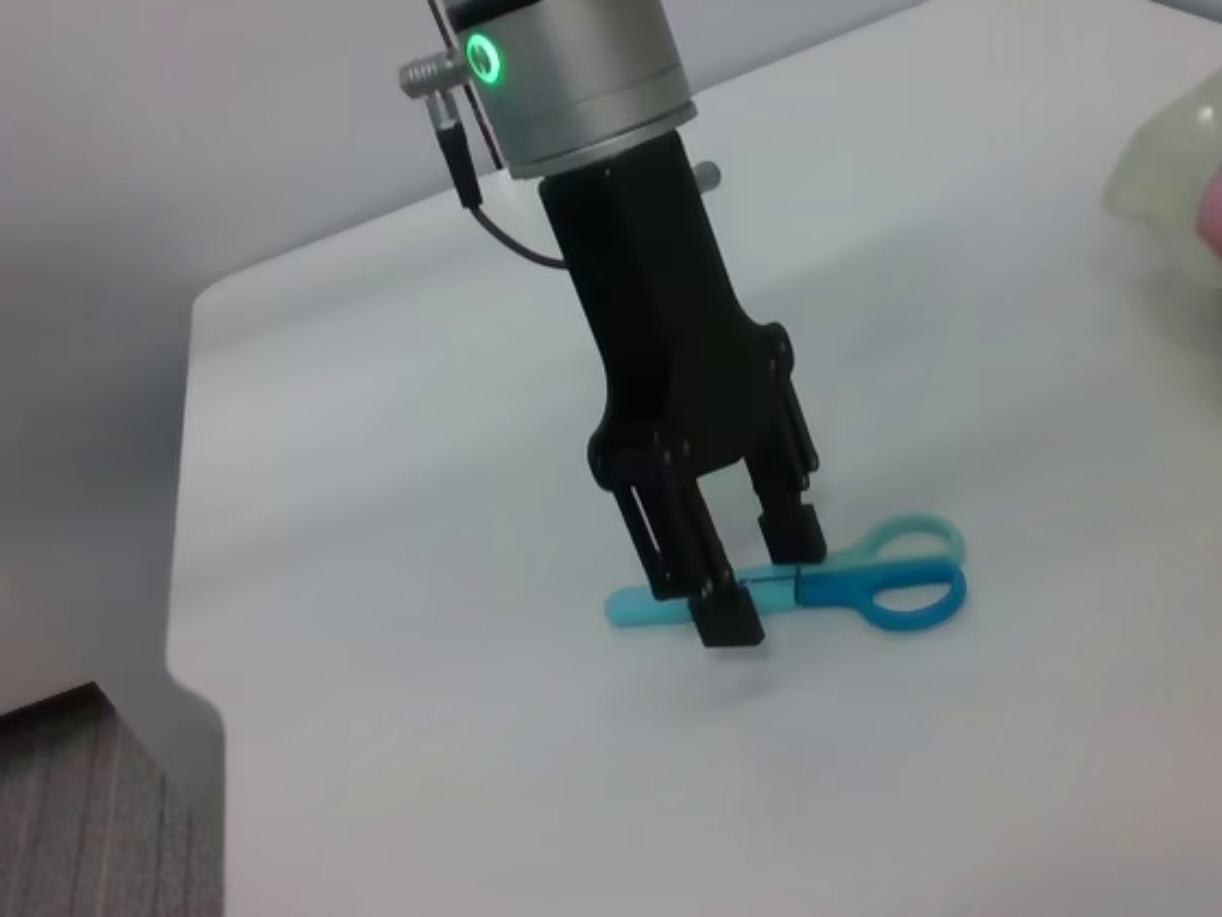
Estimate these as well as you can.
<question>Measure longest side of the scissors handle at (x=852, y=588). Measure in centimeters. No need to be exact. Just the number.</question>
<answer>5</answer>
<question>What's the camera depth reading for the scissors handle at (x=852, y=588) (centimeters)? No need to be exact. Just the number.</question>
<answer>43</answer>
